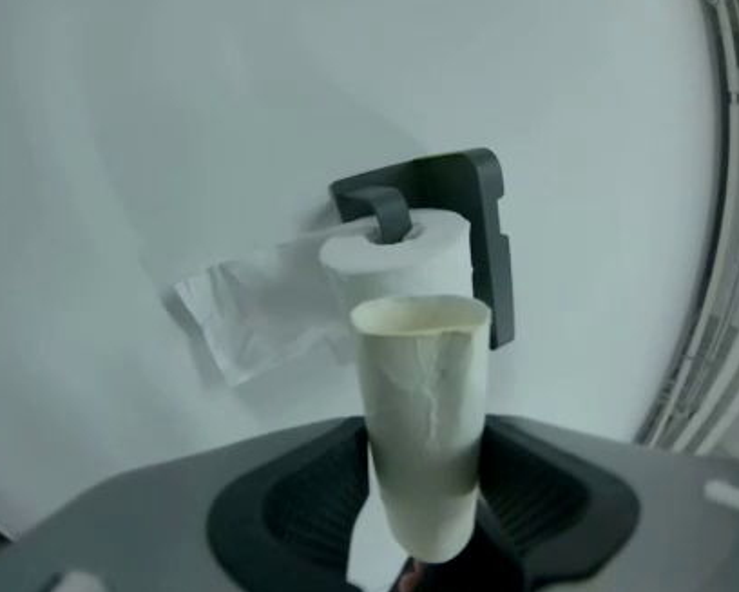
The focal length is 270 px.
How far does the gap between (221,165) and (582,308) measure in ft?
1.726

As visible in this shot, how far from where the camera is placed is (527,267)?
0.306 metres

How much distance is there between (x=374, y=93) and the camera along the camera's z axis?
7.61 inches

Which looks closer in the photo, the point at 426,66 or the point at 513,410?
the point at 426,66

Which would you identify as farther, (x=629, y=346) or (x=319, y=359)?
(x=629, y=346)

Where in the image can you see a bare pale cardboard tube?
(422, 419)

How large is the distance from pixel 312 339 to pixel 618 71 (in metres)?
0.568

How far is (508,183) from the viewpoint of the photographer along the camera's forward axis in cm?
25.4

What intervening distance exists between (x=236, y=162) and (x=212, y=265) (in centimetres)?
8.3

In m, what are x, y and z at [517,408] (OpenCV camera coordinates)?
(0.248, 0.199, 0.411)

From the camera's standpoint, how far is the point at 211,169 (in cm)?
18.6

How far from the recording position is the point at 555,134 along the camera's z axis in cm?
24.6

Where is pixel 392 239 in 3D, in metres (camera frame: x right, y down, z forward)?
(0.013, -0.034, 0.164)

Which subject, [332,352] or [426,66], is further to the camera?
[332,352]

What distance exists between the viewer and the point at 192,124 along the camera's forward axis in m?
0.169

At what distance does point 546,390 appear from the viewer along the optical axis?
1.392 feet

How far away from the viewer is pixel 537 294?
0.330 metres

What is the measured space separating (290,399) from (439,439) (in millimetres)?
235
